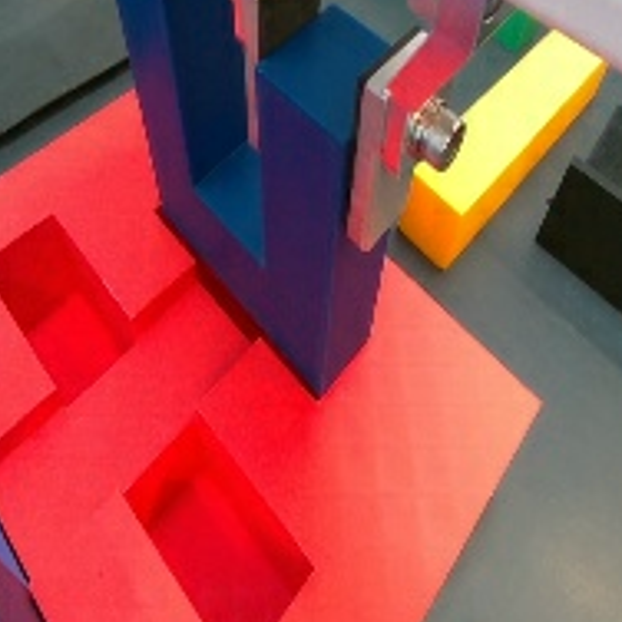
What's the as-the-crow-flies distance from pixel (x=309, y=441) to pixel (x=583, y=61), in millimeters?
approximately 294 mm
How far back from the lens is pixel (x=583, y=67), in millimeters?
approximately 347 mm
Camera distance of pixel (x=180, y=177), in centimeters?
approximately 20.7 cm
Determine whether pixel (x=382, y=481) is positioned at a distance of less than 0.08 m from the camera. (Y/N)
N
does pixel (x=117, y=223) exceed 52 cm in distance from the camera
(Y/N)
N
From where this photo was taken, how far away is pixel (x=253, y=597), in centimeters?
approximately 21.0 cm
